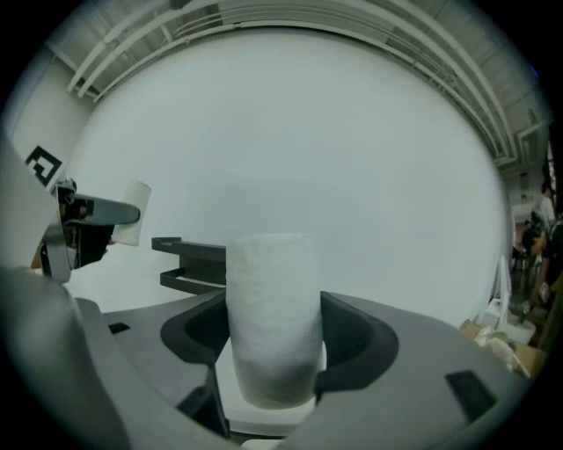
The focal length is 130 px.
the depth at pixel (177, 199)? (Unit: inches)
approx. 10.7 in

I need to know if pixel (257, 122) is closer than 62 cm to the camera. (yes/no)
yes

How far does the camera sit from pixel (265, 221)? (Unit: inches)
approx. 10.6 in

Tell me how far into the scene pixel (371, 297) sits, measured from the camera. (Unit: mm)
approx. 261 mm

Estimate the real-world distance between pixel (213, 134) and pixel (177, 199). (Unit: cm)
approx. 18.9 cm

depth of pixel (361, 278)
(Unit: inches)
approx. 10.4 in

